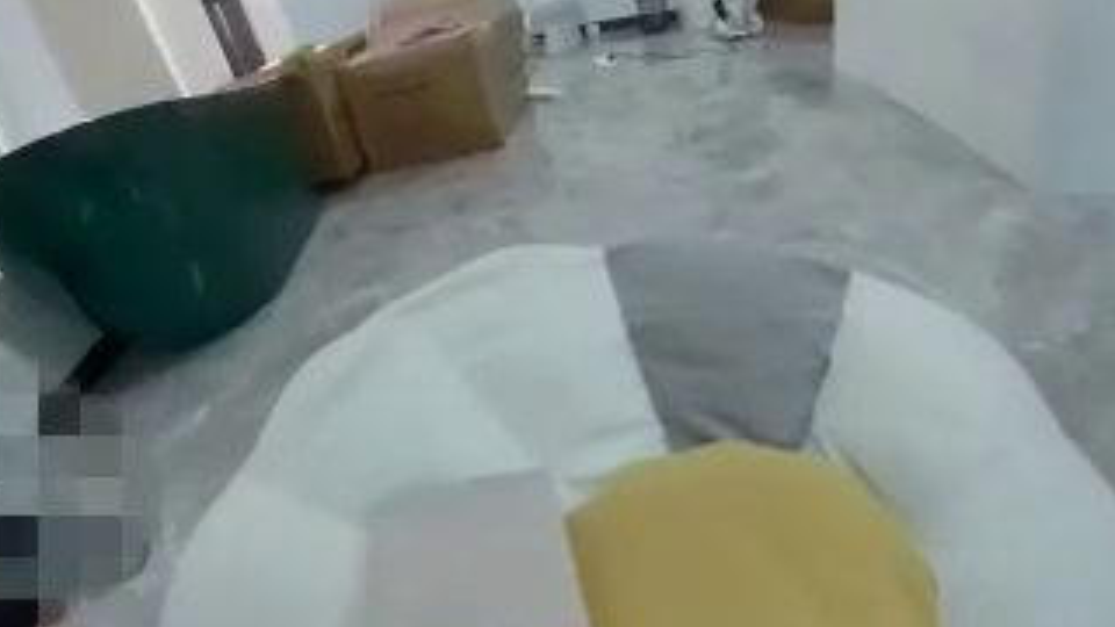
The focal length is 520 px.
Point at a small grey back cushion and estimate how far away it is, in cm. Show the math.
Location: (729, 353)
Endpoints: (628, 344), (834, 344)
Size in the image = 834 - 628 = 206 px
Actual size ≈ 21.6 cm
Depth = focal length × actual size / size in the image = 520 × 21.6 / 206 = 54.5 cm
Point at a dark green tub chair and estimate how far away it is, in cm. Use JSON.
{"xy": [155, 228], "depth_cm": 111.0}
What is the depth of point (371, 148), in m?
2.011
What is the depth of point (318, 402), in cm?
59.1
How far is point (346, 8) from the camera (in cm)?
325.5
